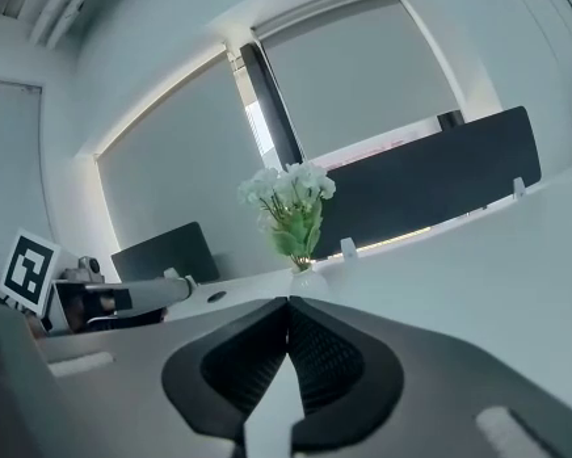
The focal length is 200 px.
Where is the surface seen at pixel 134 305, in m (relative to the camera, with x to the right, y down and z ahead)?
(-0.133, 0.071, 0.150)

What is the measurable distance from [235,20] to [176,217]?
0.964 m

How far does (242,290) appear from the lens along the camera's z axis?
618 millimetres

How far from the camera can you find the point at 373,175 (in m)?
0.478

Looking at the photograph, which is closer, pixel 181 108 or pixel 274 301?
pixel 274 301

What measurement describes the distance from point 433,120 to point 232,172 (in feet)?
2.957

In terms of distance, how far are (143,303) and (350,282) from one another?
40.0 cm

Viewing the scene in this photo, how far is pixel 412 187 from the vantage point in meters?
0.456

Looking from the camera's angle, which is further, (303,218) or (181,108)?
(181,108)

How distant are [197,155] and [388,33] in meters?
1.007

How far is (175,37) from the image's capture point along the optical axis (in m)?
0.542

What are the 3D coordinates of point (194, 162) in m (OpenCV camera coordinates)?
(-0.428, -0.303, 0.847)

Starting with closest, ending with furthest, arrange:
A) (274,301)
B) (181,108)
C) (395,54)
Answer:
(274,301)
(395,54)
(181,108)

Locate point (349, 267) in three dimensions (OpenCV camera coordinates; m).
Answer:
(0.168, 0.104, 0.517)

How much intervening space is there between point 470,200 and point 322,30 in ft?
2.840

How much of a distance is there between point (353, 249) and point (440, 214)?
26.1cm

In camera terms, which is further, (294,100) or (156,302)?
(294,100)

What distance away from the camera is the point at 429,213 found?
1.514ft

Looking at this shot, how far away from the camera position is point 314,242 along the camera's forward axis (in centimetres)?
29.0

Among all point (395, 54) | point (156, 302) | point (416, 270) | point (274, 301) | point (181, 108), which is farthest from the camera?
point (181, 108)

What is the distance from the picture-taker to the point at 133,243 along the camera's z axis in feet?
3.712

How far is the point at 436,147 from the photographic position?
0.408 meters

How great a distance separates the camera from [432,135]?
402mm
